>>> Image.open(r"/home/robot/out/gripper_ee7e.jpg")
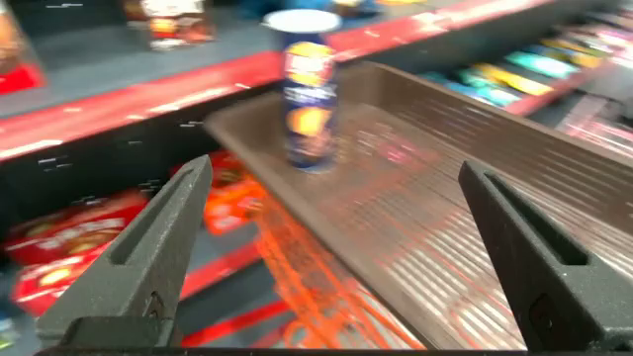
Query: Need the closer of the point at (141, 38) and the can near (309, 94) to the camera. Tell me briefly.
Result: Looks like the can near (309, 94).
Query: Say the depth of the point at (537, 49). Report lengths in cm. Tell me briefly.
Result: Roughly 116.3 cm.
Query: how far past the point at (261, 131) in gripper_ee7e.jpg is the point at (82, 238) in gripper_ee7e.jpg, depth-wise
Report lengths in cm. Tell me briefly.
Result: Roughly 9.2 cm farther from the camera.
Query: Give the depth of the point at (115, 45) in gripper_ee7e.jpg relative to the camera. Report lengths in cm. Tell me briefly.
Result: Close to 47.9 cm.
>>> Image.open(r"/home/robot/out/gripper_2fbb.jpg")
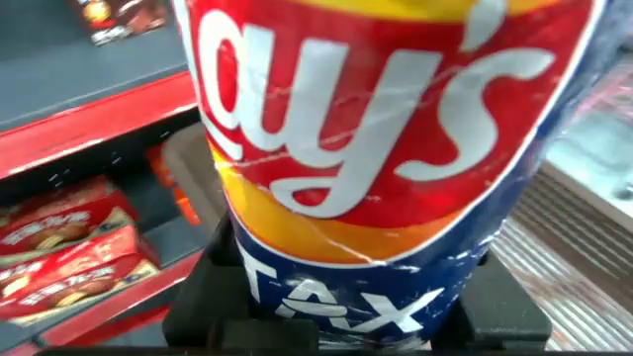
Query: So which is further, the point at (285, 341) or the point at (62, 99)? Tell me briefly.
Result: The point at (62, 99) lies farther out.
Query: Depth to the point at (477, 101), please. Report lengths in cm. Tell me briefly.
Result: Estimated at 4.0 cm.
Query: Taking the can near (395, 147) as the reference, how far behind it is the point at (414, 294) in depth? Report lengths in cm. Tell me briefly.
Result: About 2.1 cm further away.
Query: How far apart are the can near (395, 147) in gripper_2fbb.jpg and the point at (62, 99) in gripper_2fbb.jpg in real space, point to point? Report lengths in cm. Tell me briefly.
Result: Somewhere around 44.0 cm.
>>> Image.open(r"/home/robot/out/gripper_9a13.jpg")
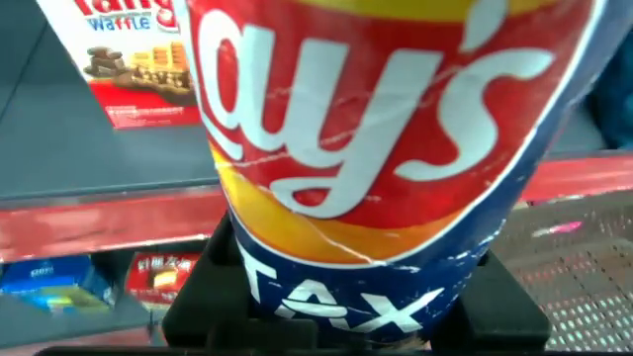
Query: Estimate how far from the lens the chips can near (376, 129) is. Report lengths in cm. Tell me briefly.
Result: It's roughly 4.2 cm from the lens.
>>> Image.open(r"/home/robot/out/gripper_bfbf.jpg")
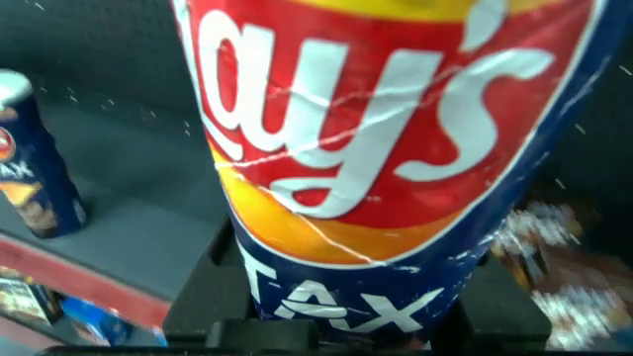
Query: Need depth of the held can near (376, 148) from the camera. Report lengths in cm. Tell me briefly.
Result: Close to 4.3 cm.
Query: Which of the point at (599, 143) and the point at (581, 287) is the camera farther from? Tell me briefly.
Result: I'd go with the point at (599, 143).
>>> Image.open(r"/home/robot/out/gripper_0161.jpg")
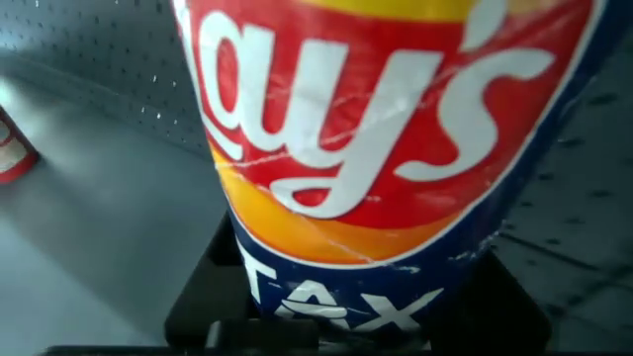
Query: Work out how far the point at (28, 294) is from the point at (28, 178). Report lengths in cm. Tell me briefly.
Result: roughly 17.2 cm
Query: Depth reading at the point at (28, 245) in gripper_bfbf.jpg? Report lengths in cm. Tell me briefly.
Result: 41.3 cm.
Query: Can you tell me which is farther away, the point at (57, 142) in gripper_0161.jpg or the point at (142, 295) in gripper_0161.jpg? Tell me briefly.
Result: The point at (57, 142) in gripper_0161.jpg sits farther back.
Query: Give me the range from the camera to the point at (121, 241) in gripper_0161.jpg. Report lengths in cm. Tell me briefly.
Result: I'd say 31.2 cm.
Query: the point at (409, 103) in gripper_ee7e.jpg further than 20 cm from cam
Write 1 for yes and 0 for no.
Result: 1
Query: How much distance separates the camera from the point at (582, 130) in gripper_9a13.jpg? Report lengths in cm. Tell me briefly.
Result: Roughly 30.7 cm from the viewpoint.
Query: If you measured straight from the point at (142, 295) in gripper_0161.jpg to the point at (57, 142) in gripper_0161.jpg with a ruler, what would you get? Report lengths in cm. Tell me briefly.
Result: About 28.5 cm, straight-line.
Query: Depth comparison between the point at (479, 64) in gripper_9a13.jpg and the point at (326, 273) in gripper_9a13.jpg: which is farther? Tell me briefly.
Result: the point at (326, 273) in gripper_9a13.jpg
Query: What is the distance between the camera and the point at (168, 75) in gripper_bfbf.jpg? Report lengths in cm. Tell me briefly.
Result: The depth is 52.8 cm.
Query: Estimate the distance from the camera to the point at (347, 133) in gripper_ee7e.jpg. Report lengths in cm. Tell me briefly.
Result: Roughly 51.0 cm from the viewpoint.
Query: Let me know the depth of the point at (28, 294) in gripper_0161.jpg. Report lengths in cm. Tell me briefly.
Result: The point at (28, 294) in gripper_0161.jpg sits about 28.6 cm away.
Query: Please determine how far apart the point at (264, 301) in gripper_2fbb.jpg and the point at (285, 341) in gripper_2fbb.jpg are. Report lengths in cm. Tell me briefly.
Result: Looks like 1.1 cm.
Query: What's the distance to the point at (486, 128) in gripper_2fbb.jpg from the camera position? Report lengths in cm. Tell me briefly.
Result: Somewhere near 4.2 cm.
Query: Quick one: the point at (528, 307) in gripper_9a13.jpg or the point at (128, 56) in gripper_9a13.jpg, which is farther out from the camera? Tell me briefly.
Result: The point at (128, 56) in gripper_9a13.jpg is deeper.
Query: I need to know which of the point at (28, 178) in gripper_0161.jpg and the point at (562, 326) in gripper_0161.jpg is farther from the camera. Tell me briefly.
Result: Looks like the point at (28, 178) in gripper_0161.jpg.
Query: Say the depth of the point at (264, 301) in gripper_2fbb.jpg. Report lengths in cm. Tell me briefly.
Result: I'd say 7.4 cm.
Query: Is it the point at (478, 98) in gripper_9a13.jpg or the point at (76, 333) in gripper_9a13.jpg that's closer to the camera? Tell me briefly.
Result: I'd say the point at (478, 98) in gripper_9a13.jpg.
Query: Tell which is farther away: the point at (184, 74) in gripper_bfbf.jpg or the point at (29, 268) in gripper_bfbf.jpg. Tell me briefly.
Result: I'd go with the point at (184, 74) in gripper_bfbf.jpg.
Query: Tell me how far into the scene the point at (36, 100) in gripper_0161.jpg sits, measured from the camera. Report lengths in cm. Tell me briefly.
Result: It's 49.4 cm away.
